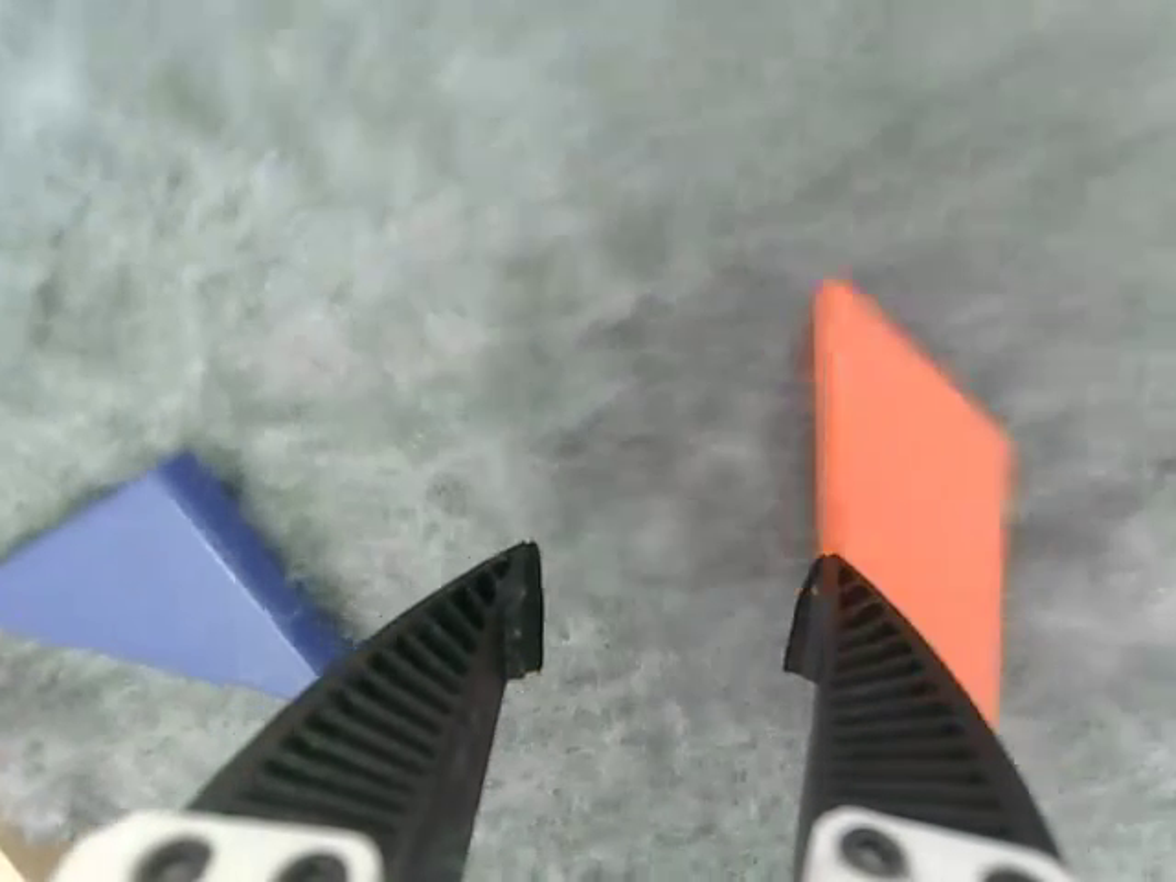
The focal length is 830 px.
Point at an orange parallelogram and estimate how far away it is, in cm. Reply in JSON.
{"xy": [908, 486], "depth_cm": 12.2}
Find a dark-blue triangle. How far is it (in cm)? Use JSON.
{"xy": [157, 581], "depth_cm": 12.2}
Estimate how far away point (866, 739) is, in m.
0.089
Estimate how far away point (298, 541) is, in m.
0.130
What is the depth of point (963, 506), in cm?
12.4
